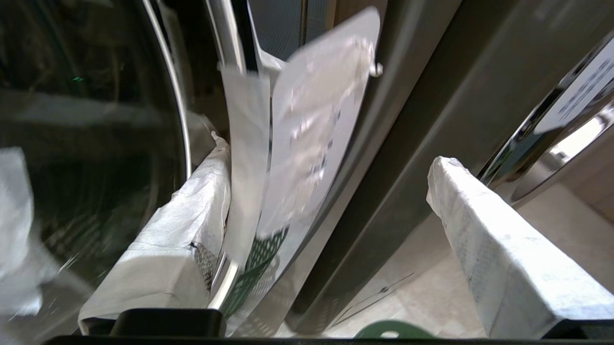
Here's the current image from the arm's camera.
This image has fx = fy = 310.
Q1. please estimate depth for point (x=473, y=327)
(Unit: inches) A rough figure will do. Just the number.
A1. 29

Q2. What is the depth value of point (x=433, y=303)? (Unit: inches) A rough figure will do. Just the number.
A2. 29

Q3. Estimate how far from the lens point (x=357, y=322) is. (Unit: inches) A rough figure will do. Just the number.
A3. 27

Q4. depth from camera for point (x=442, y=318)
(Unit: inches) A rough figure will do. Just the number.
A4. 29

